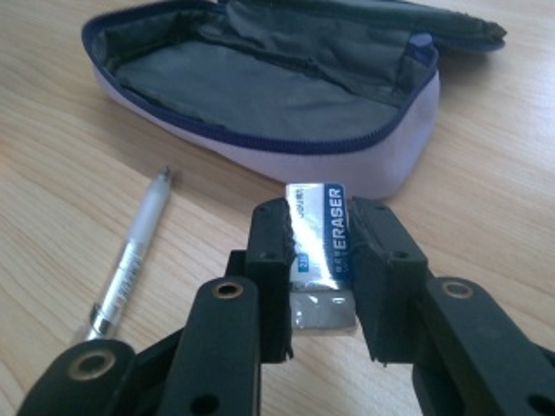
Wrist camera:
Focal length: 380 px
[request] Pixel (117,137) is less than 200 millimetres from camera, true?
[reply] no
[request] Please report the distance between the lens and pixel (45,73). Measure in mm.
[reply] around 299 millimetres
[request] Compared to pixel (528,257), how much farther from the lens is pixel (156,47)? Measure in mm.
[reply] around 122 millimetres
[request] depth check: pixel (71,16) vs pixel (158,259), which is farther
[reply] pixel (71,16)
